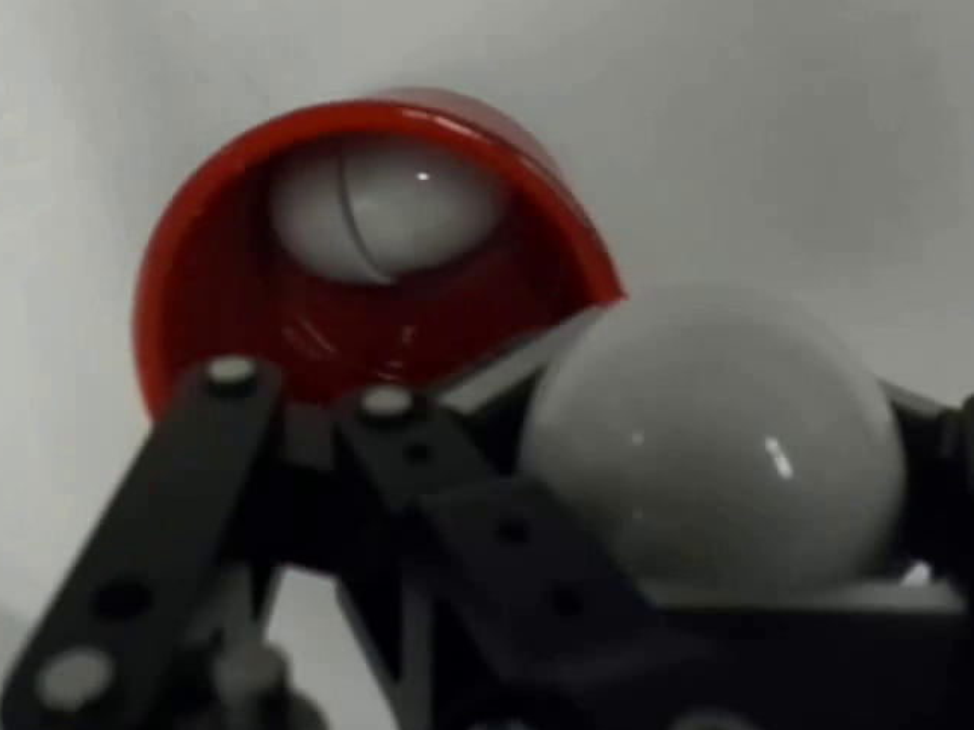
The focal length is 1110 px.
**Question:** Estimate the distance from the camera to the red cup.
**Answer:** The red cup sits about 236 mm away.

